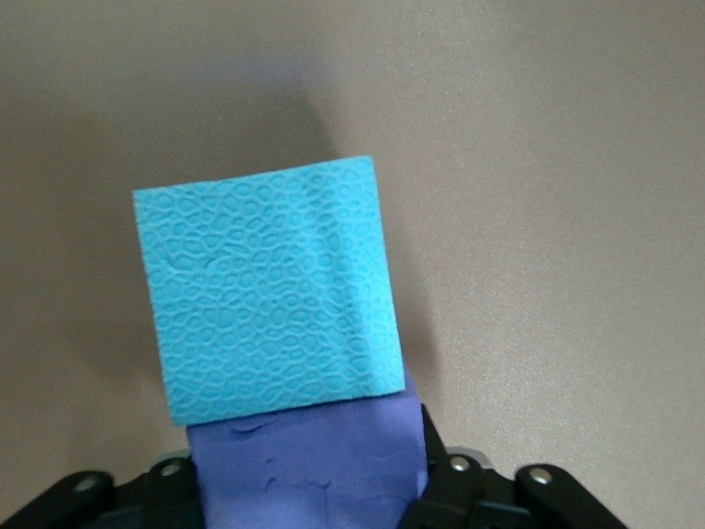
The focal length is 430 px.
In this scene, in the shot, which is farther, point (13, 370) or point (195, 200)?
point (13, 370)

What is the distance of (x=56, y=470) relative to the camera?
0.560 feet

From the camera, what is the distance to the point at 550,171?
160 millimetres

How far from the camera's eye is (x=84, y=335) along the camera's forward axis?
16.7 cm

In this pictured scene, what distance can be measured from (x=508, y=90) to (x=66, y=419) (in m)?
0.215

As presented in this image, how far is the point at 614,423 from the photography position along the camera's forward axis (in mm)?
166

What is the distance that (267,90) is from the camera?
160mm

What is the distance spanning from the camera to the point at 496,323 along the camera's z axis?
0.539 ft

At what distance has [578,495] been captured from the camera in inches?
3.84

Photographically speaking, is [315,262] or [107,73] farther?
[107,73]

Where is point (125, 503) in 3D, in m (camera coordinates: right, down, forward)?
(-0.057, 0.059, 0.104)

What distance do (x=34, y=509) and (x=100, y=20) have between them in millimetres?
163

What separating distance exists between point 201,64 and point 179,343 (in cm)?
11.2

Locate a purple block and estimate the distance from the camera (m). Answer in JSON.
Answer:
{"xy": [315, 463], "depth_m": 0.109}

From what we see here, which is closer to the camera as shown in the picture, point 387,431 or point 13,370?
point 387,431

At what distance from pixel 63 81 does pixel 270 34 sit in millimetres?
82

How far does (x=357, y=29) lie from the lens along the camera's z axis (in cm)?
15.9

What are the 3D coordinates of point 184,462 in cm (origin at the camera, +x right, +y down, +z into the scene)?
(-4.7, 5.3, 11.5)
